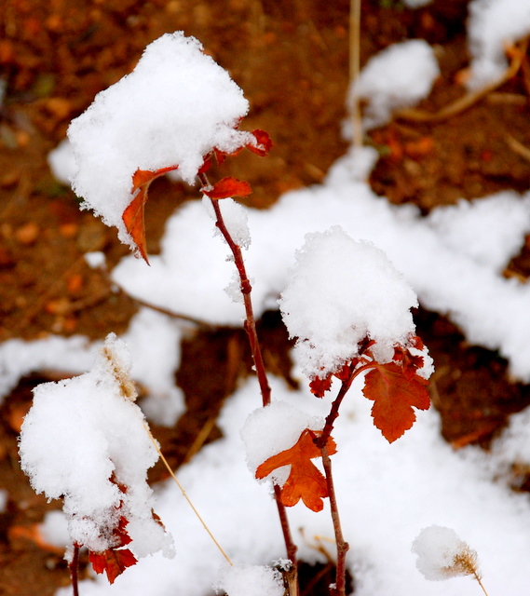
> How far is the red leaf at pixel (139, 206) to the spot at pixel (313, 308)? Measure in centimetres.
7.6 centimetres
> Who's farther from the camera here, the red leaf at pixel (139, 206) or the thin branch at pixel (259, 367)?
the thin branch
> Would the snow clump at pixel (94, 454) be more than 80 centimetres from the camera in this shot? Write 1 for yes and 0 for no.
0
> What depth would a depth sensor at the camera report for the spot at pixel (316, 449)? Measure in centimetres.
31.2 centimetres
